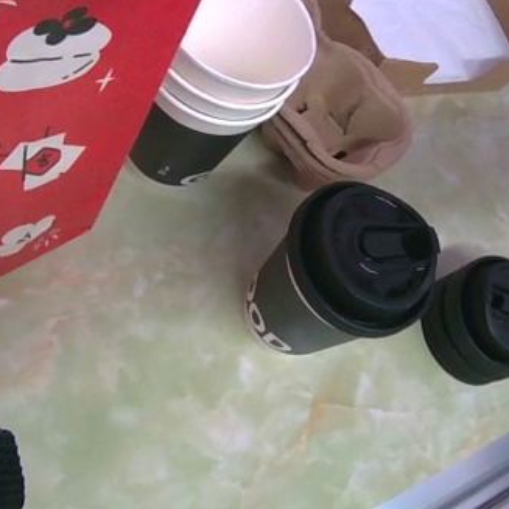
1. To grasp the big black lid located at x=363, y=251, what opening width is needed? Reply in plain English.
The physical width of the big black lid located at x=363, y=251 comes out to 3.2 inches.
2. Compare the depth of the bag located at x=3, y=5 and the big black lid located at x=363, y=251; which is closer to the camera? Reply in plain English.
Between the bag located at x=3, y=5 and the big black lid located at x=363, y=251, the lens is nearest to the bag.
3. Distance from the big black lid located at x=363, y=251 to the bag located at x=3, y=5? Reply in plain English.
Measured in 3D, the distance from the bag located at x=3, y=5 to the big black lid located at x=363, y=251 is 8.1 inches.
